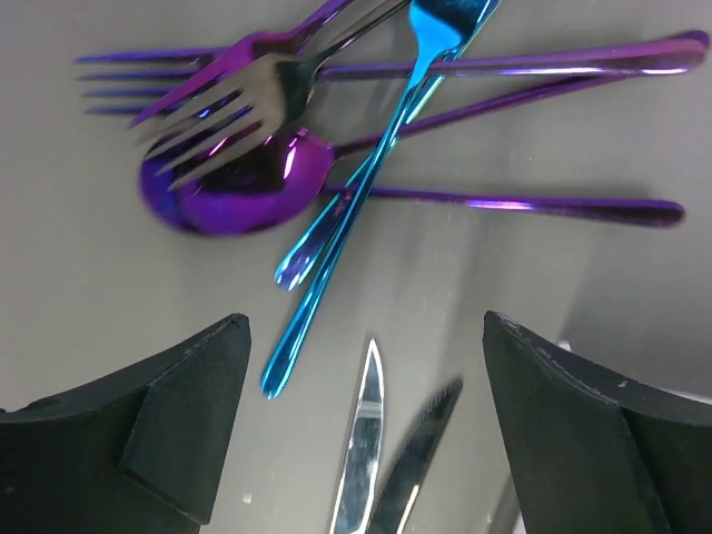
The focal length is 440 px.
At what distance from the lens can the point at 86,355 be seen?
0.19m

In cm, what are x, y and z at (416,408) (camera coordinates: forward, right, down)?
(20.9, 2.6, 6.8)

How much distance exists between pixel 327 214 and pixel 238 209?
39mm

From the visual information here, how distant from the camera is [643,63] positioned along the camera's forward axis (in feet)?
0.55

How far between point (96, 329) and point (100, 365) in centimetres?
1.7

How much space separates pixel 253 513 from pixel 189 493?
0.467ft

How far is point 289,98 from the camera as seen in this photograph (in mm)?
151

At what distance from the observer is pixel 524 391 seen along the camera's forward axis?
0.11 metres

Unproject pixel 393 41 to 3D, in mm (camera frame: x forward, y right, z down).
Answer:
(160, 12, -84)

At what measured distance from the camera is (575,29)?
0.16m

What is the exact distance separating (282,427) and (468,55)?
0.18 meters

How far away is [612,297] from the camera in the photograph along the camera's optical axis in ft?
0.66

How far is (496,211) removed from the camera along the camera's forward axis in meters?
0.18

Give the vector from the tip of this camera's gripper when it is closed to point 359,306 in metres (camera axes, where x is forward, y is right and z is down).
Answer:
(0.042, -0.002, -0.002)

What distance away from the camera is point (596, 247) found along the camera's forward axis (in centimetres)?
19.1

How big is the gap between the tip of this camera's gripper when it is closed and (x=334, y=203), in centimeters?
5.2

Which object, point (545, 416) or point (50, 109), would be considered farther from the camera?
point (50, 109)

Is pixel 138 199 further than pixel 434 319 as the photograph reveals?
No

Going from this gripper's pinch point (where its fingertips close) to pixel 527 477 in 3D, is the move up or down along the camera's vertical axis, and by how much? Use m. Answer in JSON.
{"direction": "down", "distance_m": 0.033}

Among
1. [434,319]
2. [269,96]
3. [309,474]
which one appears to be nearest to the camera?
[269,96]

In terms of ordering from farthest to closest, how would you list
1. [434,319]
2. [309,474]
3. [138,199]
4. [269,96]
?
[309,474], [434,319], [138,199], [269,96]

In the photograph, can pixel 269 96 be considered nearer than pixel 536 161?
Yes

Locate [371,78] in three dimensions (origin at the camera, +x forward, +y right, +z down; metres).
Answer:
(0.161, 0.003, -0.070)

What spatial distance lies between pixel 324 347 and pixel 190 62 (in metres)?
0.12

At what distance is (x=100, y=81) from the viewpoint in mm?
156

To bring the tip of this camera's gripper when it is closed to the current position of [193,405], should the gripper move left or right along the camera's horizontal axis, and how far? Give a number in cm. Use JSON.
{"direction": "left", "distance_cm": 4.1}

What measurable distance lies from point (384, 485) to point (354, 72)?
19.2 cm
